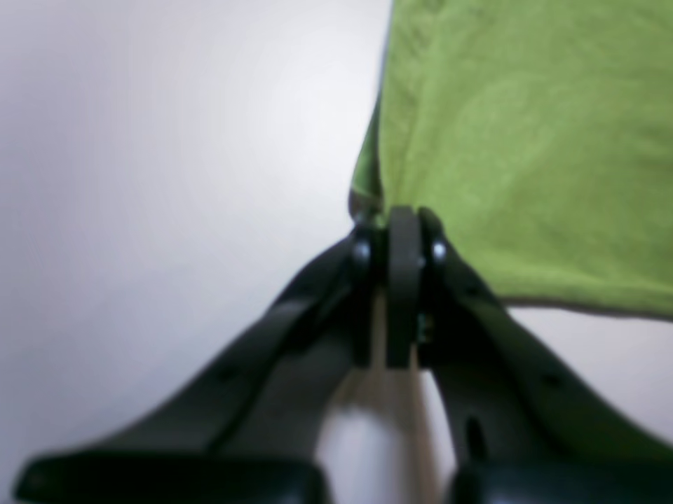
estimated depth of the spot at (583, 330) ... 134 millimetres.
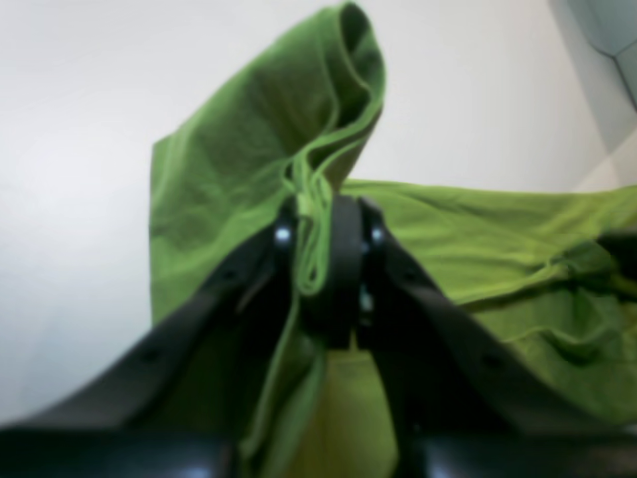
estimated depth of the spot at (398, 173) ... 269 millimetres.
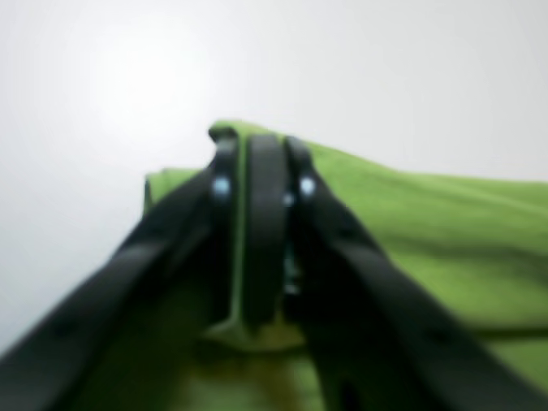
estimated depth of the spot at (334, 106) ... 177 millimetres.
